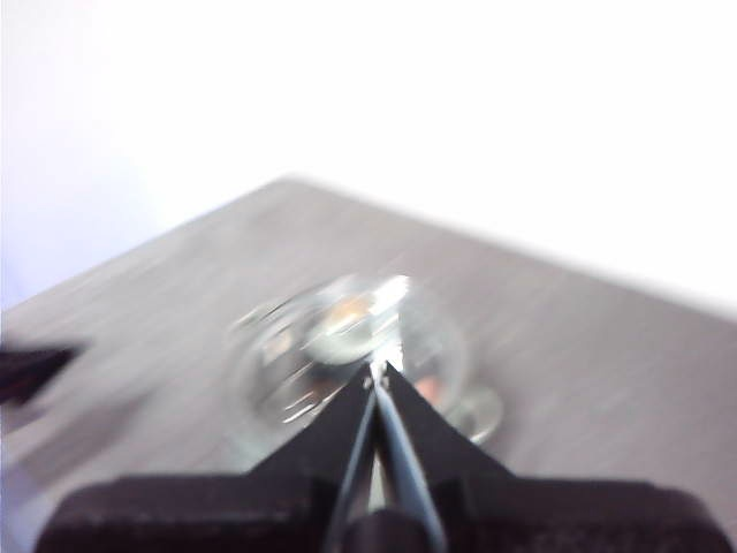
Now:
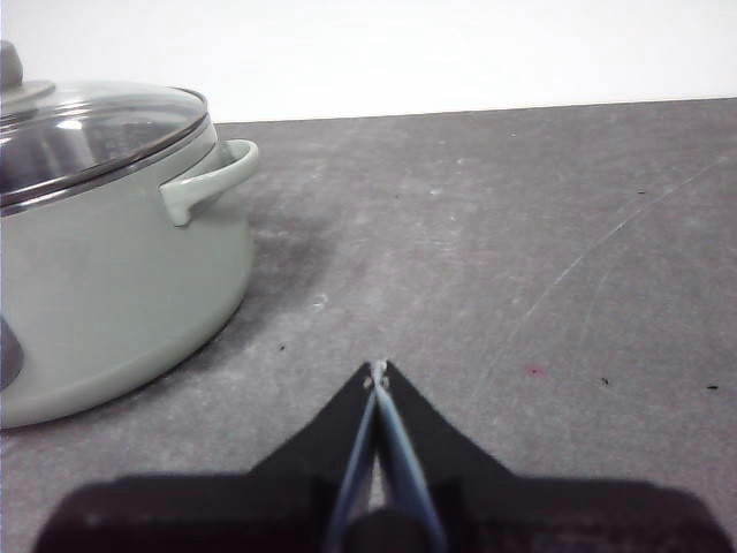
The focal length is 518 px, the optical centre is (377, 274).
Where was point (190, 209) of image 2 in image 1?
hidden
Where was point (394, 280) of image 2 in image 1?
hidden
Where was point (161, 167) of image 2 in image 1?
hidden
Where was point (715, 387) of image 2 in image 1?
out of view
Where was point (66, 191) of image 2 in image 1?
hidden
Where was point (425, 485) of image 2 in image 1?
on the gripper
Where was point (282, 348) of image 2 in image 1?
hidden
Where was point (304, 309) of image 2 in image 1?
hidden
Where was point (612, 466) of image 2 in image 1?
out of view
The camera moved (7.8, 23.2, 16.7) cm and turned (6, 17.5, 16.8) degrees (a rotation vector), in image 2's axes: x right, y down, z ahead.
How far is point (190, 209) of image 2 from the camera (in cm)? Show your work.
Same point in image 1: hidden, so can't triangulate
Depth by eye ≈ 28.9 cm
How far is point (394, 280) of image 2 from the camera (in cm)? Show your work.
Same point in image 1: hidden, so can't triangulate
Depth by eye ≈ 39.2 cm
